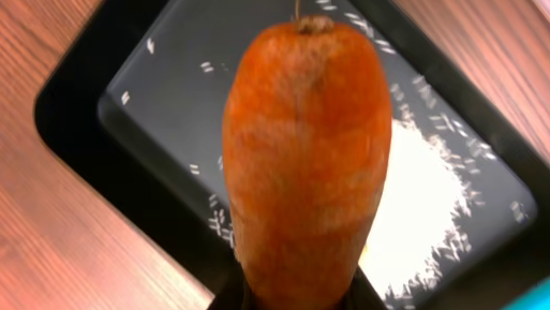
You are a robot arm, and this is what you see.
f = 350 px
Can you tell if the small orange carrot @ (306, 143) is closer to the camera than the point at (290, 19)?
Yes.
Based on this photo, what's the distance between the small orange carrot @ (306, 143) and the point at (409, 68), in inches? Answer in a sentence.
A straight line from the small orange carrot @ (306, 143) to the point at (409, 68) would be 6.3 inches long.
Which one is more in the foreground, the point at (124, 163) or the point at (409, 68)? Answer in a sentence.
Looking at the point at (124, 163) and the point at (409, 68), what sits nearer the lens is the point at (409, 68).
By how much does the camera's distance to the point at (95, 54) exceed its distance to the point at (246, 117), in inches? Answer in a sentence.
The range offset of the point at (95, 54) beyond the point at (246, 117) is 5.9 inches.
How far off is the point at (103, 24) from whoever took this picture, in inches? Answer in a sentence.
The photo places the point at (103, 24) at a depth of 7.9 inches.
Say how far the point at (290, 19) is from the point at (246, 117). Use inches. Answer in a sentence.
Measured in 3D, the distance from the point at (290, 19) to the point at (246, 117) is 6.1 inches.
